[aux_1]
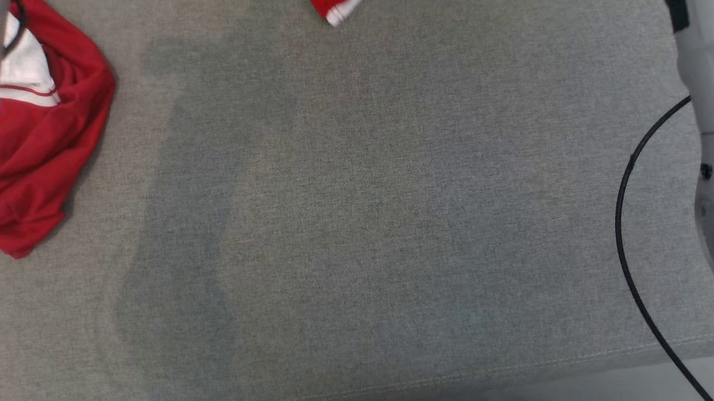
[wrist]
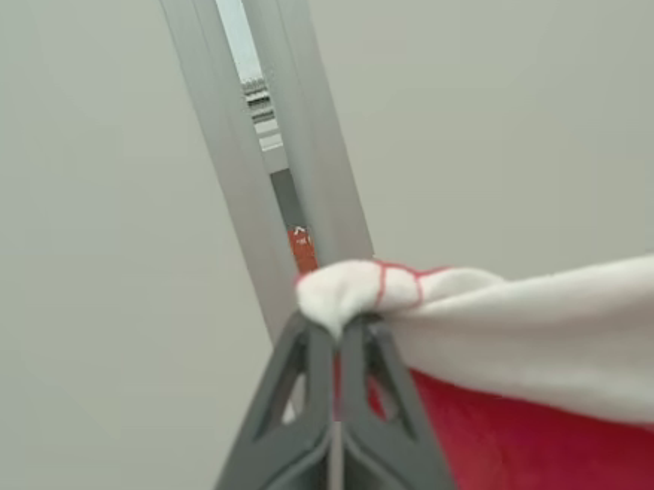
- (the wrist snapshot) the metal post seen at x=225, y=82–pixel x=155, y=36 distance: 46mm
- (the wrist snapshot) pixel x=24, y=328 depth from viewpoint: 401mm
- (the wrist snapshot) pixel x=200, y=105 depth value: 422mm
